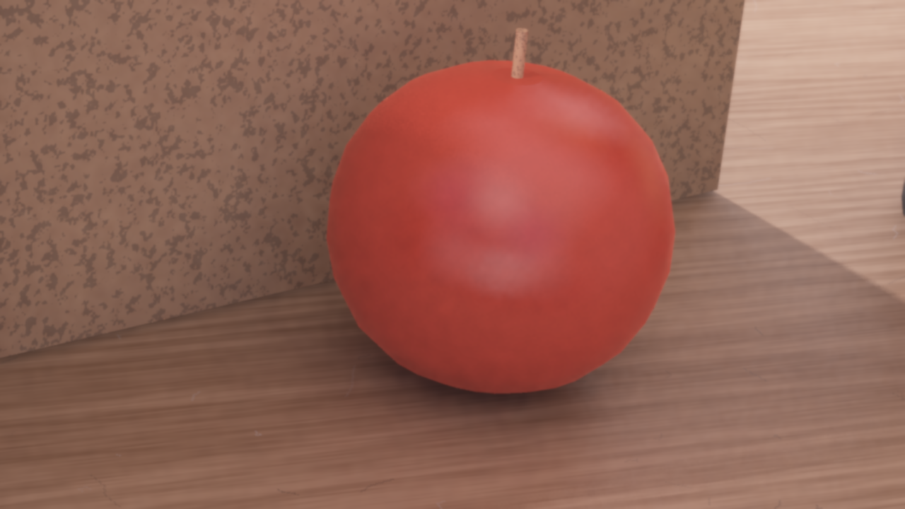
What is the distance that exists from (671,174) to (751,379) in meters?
0.100

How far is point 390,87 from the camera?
0.619 metres

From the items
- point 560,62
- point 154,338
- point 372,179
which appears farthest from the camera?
point 560,62

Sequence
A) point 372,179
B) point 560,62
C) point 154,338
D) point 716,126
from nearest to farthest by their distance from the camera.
point 372,179
point 154,338
point 560,62
point 716,126

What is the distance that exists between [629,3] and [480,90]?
10.7cm

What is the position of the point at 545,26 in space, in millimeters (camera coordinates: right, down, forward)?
(22, -54, 643)

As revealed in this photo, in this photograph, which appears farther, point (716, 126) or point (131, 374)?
point (716, 126)

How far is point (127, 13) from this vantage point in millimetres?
564

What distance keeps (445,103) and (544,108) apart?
0.067ft

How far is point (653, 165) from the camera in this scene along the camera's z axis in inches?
22.36

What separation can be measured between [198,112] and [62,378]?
64 mm

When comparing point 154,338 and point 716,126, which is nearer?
point 154,338

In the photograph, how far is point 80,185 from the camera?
57.3 cm

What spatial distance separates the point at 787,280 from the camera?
2.155ft

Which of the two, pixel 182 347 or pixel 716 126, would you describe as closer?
pixel 182 347

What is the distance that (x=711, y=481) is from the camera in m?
0.557

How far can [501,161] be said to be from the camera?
54.8 cm

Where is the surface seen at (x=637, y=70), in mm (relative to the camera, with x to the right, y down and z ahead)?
(45, -45, 669)

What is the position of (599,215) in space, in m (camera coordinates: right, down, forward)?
(0.030, -0.008, 0.550)

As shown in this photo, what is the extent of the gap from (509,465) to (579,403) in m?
0.035

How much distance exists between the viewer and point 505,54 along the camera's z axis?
0.638 m

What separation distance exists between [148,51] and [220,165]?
0.117ft

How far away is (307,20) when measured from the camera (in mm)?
596
